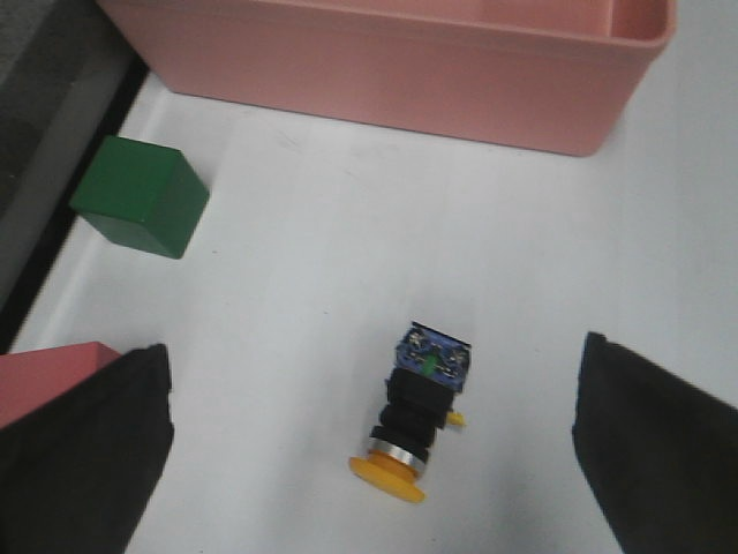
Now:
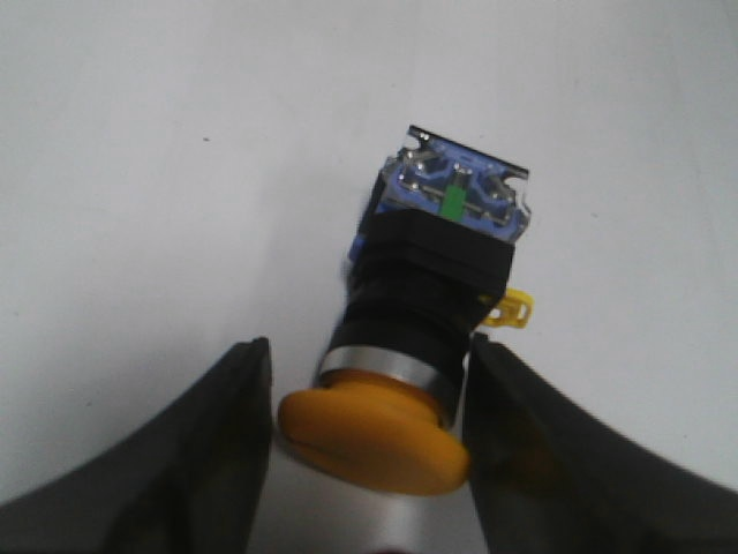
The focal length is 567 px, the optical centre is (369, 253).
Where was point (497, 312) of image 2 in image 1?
[459, 413]
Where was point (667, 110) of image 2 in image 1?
[612, 268]
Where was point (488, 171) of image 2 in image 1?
[450, 346]
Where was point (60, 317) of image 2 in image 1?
[268, 407]
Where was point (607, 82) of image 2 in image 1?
[570, 251]
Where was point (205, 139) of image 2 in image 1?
[325, 312]
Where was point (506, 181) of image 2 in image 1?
[458, 351]
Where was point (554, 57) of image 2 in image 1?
[535, 235]
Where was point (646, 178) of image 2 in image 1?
[584, 320]
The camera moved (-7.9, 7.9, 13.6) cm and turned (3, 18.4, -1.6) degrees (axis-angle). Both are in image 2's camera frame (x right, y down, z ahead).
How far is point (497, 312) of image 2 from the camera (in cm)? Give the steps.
Same point in image 1: (459, 413)
Lens distortion: small
Corrected for the turn = (459, 413) rotated by (-3, -18.4, 1.6) degrees = (270, 446)
Disparity in x = 270 - 497 = -227 px
Pixels from centre = 270 - 369 = -99 px
Depth = (focal length * move right - pixels from centre * move ahead) / disparity = (567 * (-7.9) - (-99) * 13.6) / (-227) = (-4479.3 - (-1346.4)) / (-227) = -3132.9 / (-227) = 13.8 cm
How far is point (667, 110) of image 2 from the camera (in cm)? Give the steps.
Same point in image 1: (612, 268)
Lens distortion: small
Corrected for the turn = (612, 268) rotated by (-3, -18.4, 1.6) degrees = (416, 300)
Disparity in x = 416 - 667 = -251 px
Pixels from centre = 416 - 369 = 47 px
Depth = (focal length * move right - pixels from centre * move ahead) / disparity = (567 * (-7.9) - 47 * 13.6) / (-251) = (-4479.3 - 639.2) / (-251) = -5118.5 / (-251) = 20.4 cm
